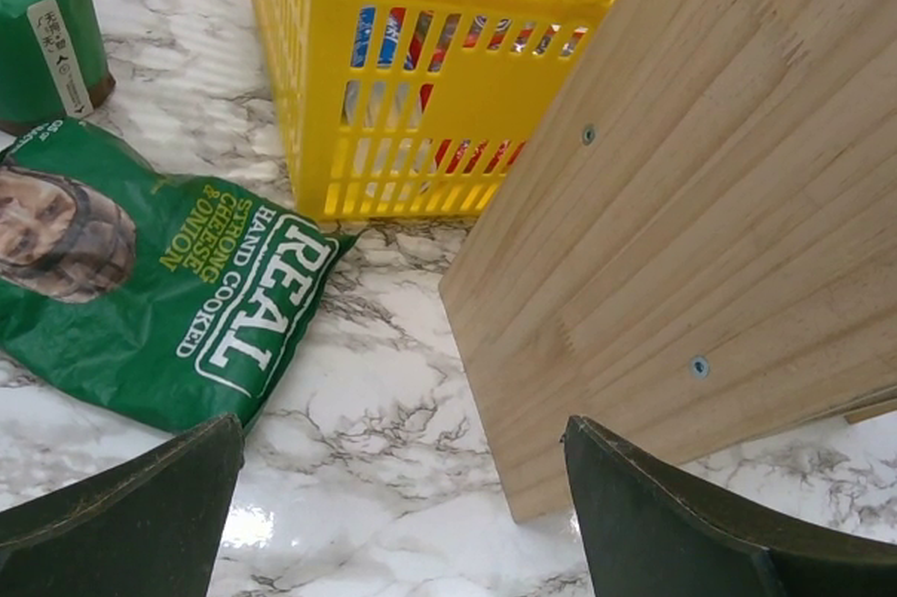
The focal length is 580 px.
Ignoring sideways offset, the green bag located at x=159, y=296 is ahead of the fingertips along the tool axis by nineteen centimetres.
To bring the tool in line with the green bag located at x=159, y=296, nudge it left.
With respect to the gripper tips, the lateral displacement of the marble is two centimetres left.
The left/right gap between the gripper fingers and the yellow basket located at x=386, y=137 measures two centimetres left.
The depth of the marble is thirty-seven centimetres.
